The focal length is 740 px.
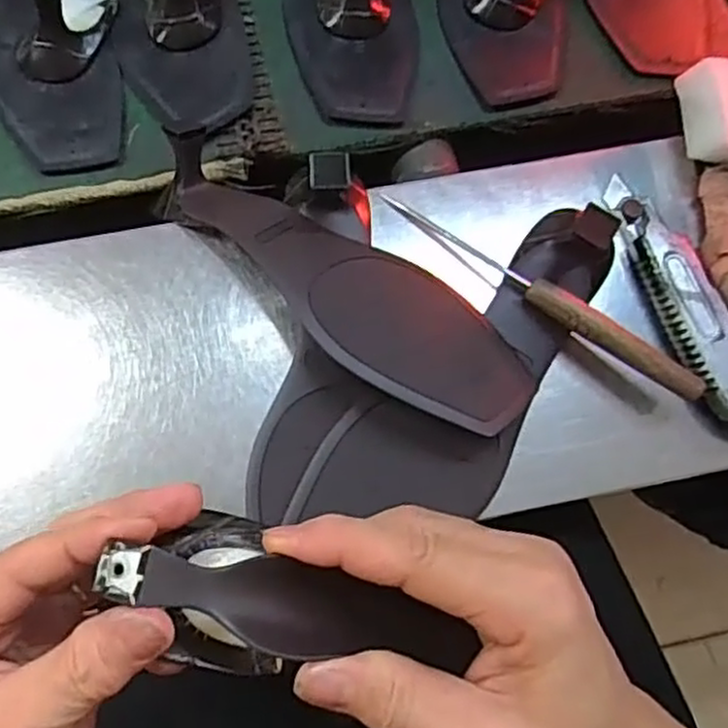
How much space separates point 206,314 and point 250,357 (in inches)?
1.41

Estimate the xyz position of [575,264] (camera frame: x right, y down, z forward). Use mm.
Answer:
(119, -57, 425)

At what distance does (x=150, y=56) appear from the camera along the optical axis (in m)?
0.46

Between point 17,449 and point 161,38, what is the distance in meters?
0.28

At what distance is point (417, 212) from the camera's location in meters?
0.43

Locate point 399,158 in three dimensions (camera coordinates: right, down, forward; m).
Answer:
(0.023, -0.135, 0.483)

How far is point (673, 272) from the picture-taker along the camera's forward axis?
422mm

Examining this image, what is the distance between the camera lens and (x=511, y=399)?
392 mm

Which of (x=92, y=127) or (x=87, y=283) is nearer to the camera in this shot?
(x=87, y=283)

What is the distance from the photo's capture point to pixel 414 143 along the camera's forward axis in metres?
0.47

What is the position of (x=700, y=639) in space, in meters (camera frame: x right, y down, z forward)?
(0.536, 0.440, 1.246)

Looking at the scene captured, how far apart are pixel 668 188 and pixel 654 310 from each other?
0.09 metres

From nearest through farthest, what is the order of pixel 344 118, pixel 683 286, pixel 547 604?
pixel 547 604
pixel 683 286
pixel 344 118

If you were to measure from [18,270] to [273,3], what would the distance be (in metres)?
0.25

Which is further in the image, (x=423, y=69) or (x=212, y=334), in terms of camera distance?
(x=423, y=69)

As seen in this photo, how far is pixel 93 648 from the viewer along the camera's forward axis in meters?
0.21

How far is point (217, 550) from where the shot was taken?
25.1 cm

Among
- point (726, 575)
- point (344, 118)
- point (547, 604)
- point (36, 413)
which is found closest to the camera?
point (547, 604)

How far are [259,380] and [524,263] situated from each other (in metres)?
0.17

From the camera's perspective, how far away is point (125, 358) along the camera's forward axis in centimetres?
39.1

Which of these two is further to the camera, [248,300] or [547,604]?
[248,300]

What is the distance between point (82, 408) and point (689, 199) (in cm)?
37.6

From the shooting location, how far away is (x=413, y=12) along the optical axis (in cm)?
49.4
